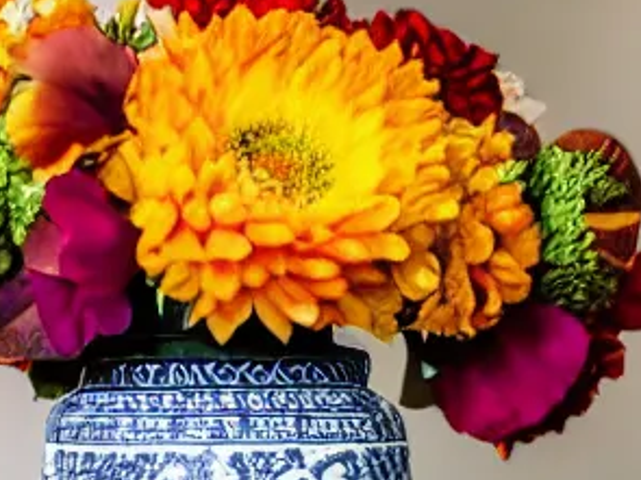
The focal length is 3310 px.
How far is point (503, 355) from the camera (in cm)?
131.6
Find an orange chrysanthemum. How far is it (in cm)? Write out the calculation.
Position in the image: (283, 172)
Edges: (131, 94), (426, 242)
Size in pixels = √((426 − 131)² + (242 − 94)²) = 330 px
Physical size ≈ 12.1 cm
Distance = focal length × physical size / size in pixels = 3310 × 12.1 / 330 = 121.4 cm
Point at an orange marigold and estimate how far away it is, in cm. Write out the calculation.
Position in the image: (474, 242)
Edges: (455, 335), (494, 120)
Size in pixels = √((494 − 455)² + (335 − 120)²) = 219 px
Physical size ≈ 8.3 cm
Distance = focal length × physical size / size in pixels = 3310 × 8.3 / 219 = 125.4 cm
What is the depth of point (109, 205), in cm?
121.9
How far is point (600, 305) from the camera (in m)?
1.33
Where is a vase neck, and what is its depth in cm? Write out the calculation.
Position in the image: (231, 370)
Edges: (83, 376), (370, 368)
Size in pixels = √((370 − 83)² + (376 − 368)²) = 287 px
Physical size ≈ 10.9 cm
Distance = focal length × physical size / size in pixels = 3310 × 10.9 / 287 = 125.7 cm
